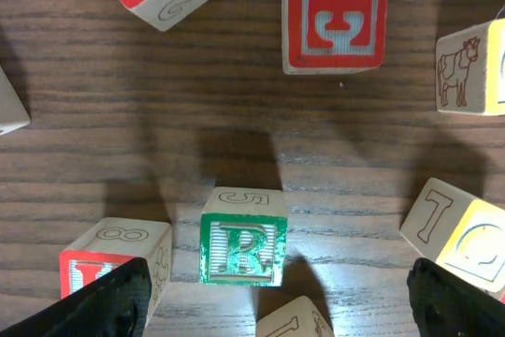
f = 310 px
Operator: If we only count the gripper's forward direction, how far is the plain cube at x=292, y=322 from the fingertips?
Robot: Approx. 1.8 cm
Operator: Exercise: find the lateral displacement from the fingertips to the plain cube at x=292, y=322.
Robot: Right by 0.7 cm
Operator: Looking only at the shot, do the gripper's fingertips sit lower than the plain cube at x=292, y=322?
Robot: No
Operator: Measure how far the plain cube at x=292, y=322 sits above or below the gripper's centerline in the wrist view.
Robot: Down by 4.6 cm
